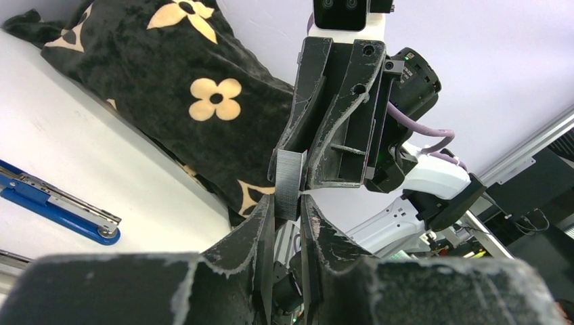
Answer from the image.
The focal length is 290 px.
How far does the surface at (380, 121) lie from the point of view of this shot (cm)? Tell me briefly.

About 21 cm.

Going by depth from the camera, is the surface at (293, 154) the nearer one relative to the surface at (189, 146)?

Yes.

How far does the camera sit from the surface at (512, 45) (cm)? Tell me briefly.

Estimated at 70 cm.

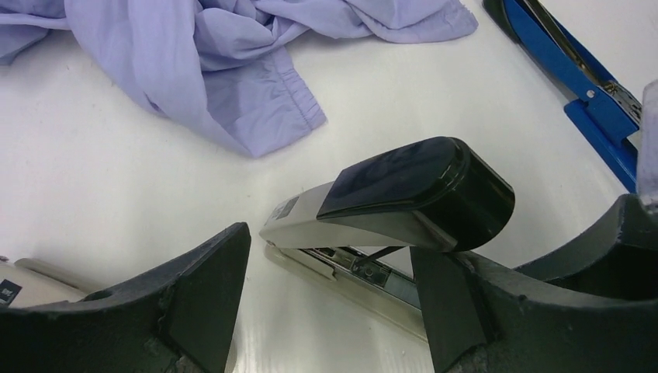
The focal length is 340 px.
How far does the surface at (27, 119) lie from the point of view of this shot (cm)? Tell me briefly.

About 26 cm.

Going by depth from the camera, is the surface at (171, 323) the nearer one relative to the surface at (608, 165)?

Yes.

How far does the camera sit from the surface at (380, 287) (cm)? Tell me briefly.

Estimated at 20 cm.

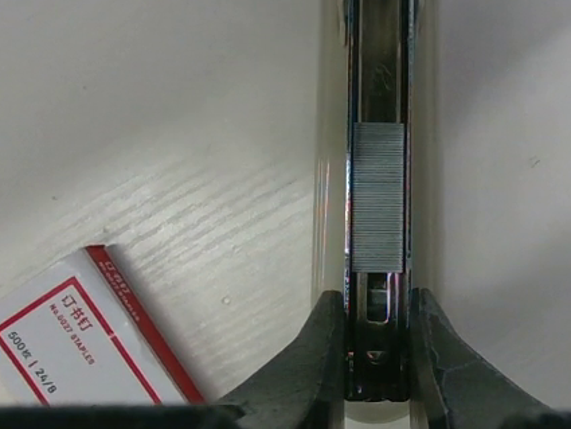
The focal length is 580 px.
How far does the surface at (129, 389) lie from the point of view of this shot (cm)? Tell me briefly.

About 16 cm.

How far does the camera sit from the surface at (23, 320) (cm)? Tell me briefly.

Estimated at 17 cm.

